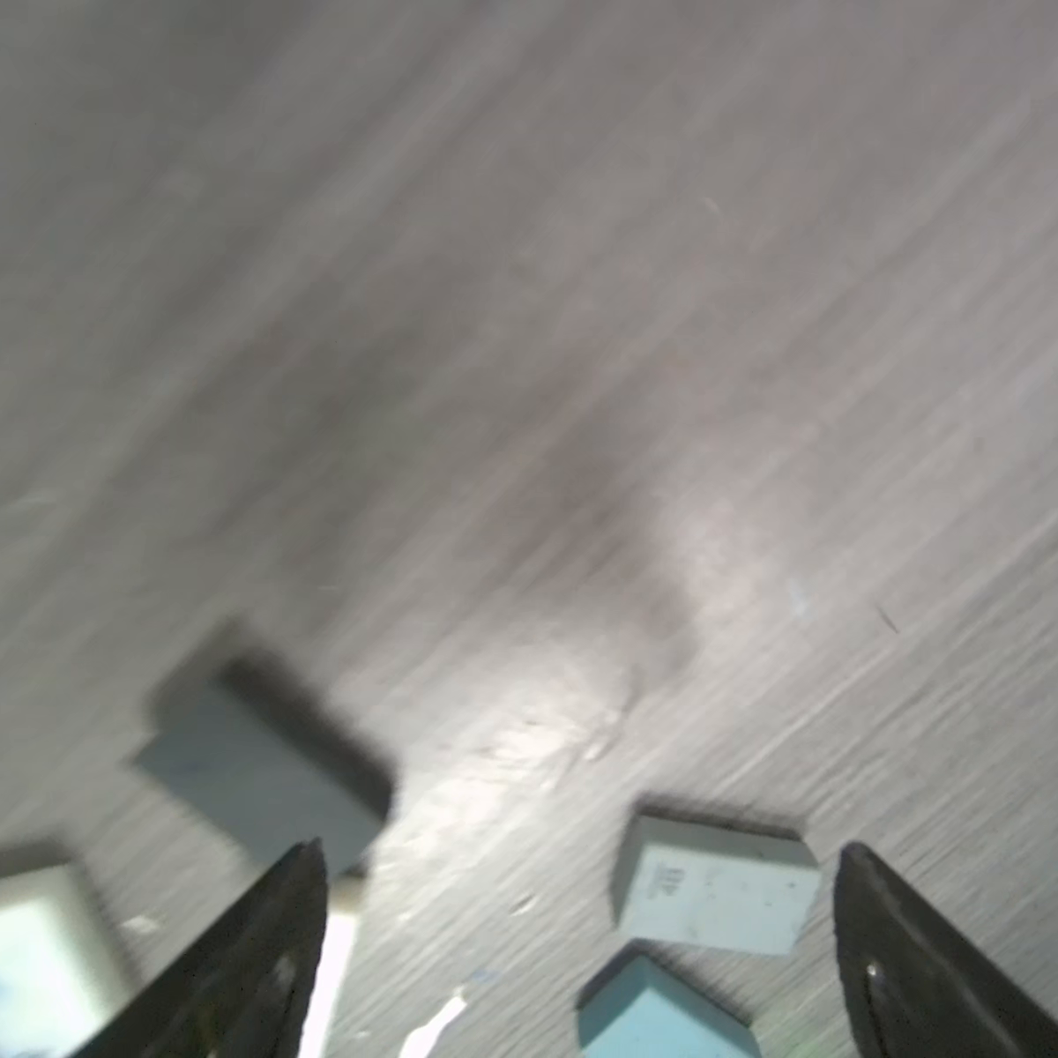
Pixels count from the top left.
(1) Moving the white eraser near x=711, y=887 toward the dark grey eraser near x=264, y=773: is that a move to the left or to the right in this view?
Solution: left
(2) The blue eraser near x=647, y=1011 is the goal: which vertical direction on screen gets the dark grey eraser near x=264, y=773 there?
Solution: down
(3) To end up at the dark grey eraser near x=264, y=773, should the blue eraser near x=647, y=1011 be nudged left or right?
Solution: left
